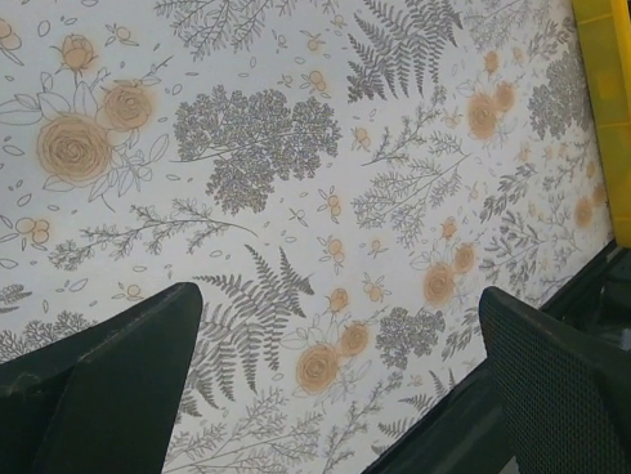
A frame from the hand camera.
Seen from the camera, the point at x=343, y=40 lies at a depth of 396 mm.
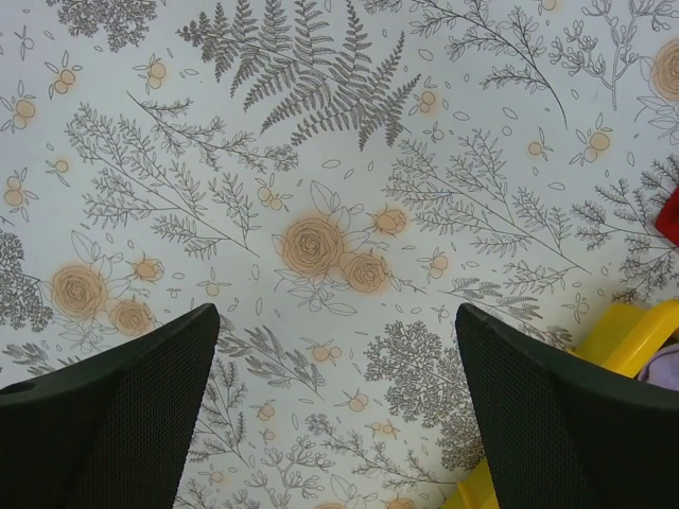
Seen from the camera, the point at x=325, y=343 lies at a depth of 299 mm.
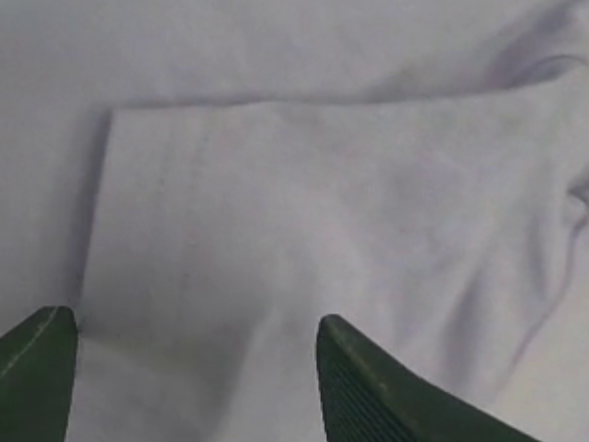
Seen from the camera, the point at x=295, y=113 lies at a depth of 168 mm.
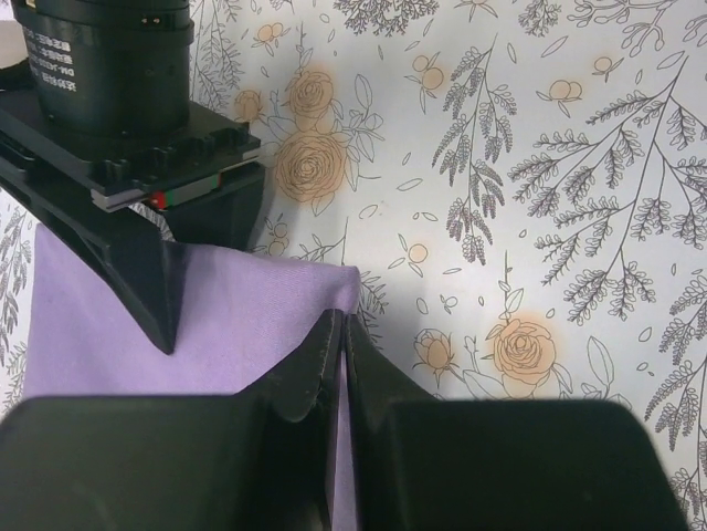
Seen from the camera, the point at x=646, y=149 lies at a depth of 185 mm.
